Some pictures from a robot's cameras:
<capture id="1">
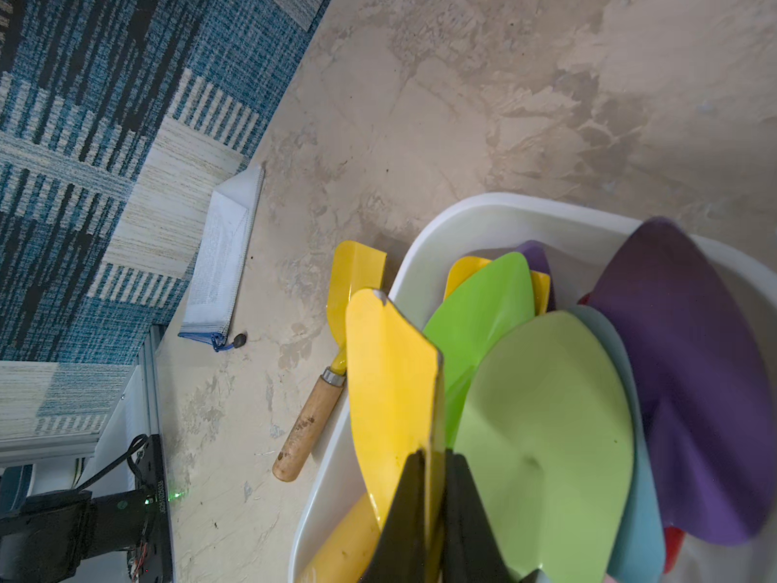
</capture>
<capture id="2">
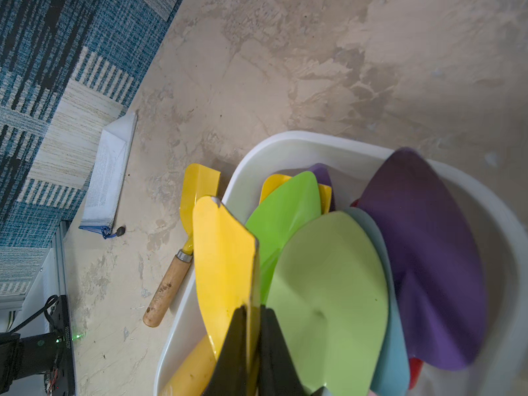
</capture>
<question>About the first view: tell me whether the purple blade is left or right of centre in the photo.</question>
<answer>right</answer>
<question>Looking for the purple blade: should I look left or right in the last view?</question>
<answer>right</answer>
